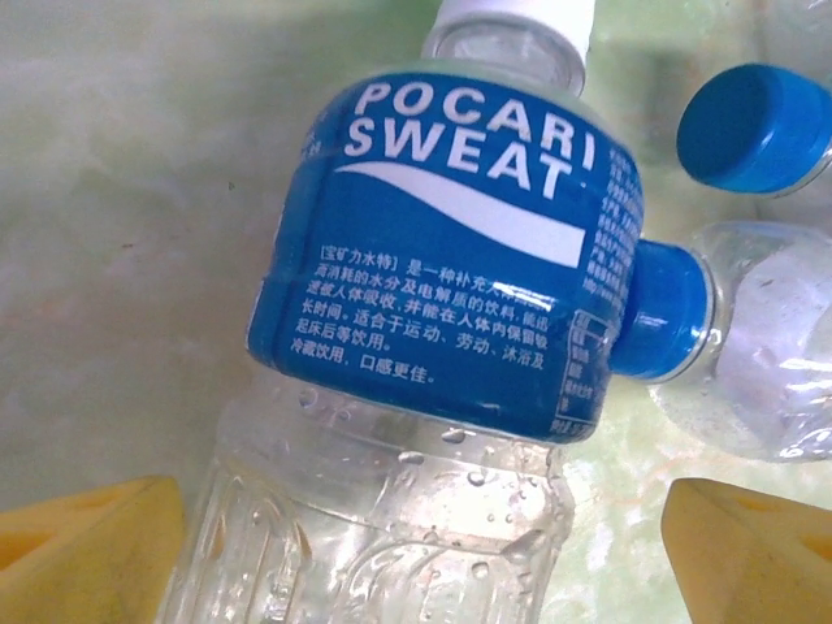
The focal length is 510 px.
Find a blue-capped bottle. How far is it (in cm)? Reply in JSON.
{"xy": [726, 334], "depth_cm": 10.9}
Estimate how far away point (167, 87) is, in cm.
10.9
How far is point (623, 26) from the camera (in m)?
0.151
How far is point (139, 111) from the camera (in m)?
0.107
